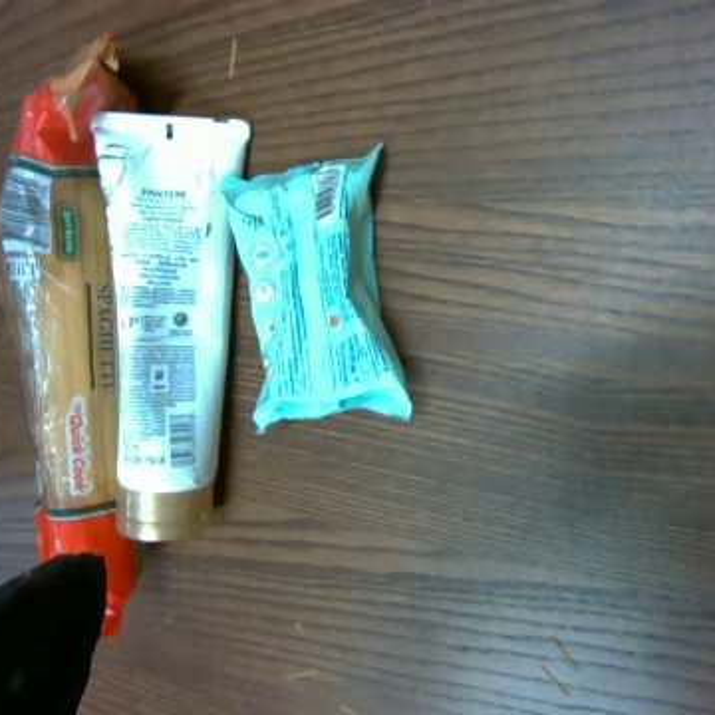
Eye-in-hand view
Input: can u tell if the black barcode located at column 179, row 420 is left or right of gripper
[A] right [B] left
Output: [B]
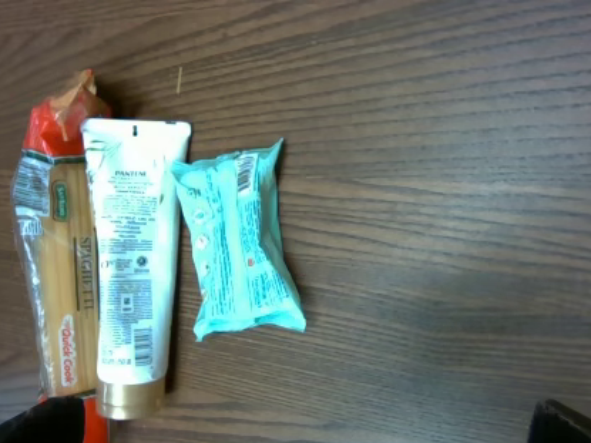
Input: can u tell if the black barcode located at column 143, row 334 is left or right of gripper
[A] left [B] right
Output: [A]
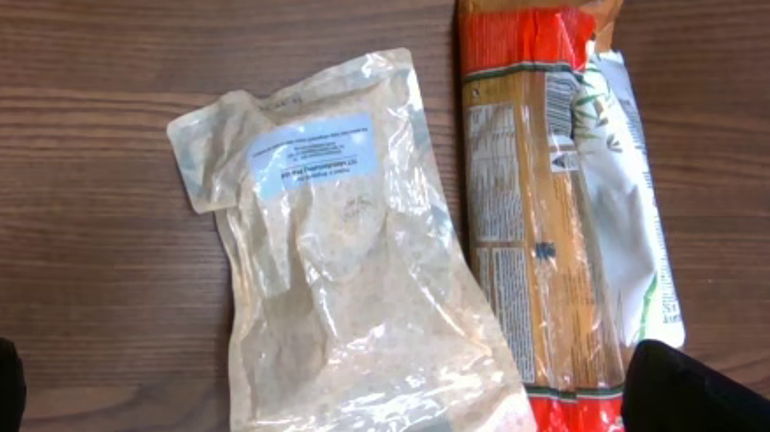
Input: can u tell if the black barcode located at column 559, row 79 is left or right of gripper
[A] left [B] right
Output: [B]
